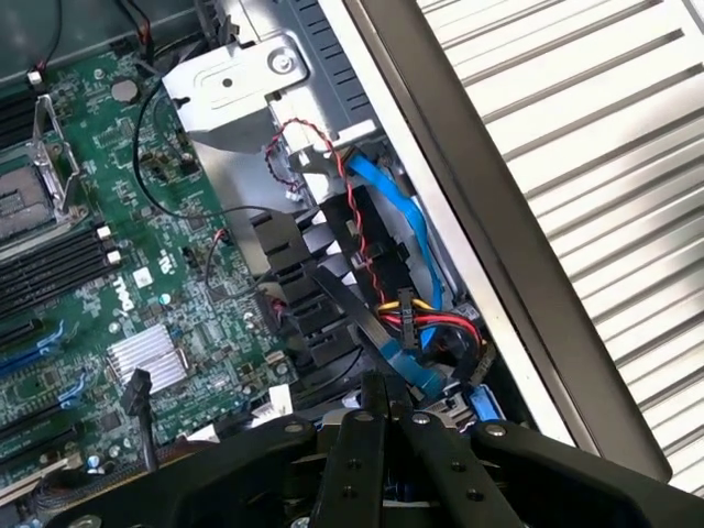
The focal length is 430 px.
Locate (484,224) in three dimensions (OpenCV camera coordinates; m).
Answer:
(0.060, -0.020, 0.195)

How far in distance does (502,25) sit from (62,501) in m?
0.497

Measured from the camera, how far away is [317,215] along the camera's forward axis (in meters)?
0.265

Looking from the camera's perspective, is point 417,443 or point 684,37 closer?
point 417,443

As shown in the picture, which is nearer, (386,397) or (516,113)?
(386,397)

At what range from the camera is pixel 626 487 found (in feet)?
0.261

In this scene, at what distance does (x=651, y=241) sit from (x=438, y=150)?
0.977ft

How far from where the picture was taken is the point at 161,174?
0.338m

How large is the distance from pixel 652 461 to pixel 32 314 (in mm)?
398

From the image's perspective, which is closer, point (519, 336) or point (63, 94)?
point (519, 336)

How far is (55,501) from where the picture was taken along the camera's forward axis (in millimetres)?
232

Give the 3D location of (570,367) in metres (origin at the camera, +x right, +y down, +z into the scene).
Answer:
(0.096, 0.044, 0.189)

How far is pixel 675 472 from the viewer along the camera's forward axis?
361 mm

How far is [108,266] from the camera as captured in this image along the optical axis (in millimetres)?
327

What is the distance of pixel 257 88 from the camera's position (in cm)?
27.3

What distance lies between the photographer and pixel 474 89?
1.304 feet

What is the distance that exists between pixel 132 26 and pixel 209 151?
0.114 metres

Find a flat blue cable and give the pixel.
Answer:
[409, 210]
